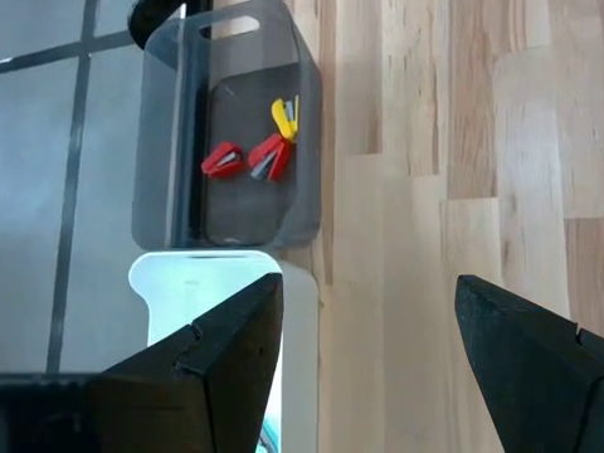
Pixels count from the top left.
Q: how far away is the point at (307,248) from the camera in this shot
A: approx. 361 millimetres
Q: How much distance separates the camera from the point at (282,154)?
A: approx. 366 millimetres
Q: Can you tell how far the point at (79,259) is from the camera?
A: approx. 1683 millimetres
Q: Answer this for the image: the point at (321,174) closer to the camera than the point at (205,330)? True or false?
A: false
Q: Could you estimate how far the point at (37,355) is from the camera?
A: approx. 1708 millimetres
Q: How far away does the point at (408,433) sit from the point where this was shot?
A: approx. 304 millimetres
